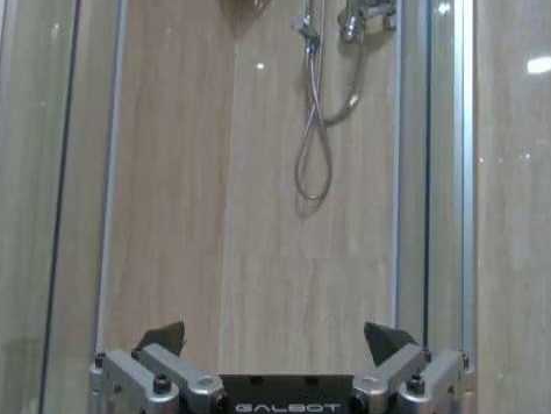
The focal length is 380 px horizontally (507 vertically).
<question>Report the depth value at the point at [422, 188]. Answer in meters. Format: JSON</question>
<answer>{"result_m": 0.729}</answer>
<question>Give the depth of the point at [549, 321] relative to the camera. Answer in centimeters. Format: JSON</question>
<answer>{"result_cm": 93.3}</answer>
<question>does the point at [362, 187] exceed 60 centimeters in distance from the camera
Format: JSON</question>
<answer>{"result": true}</answer>
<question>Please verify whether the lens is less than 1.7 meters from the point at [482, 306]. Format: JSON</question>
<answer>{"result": true}</answer>
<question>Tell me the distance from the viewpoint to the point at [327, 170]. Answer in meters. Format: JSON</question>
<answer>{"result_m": 1.310}</answer>
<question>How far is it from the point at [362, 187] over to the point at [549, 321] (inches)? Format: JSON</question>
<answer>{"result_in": 21.3}</answer>
